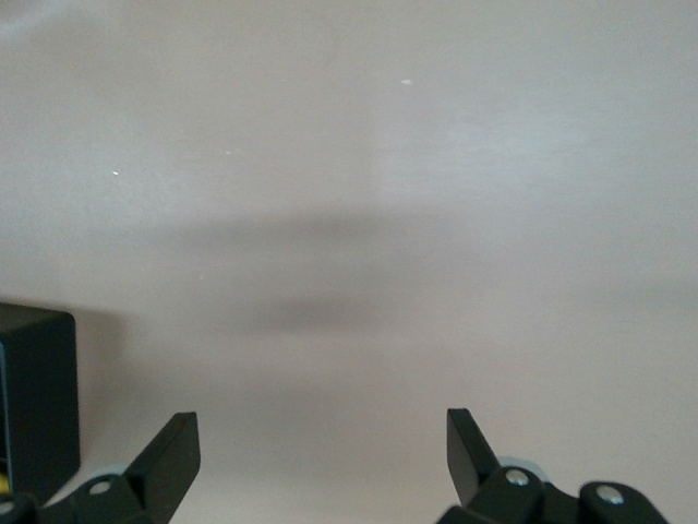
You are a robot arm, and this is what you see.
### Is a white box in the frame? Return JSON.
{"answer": false}

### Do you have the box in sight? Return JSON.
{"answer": true}

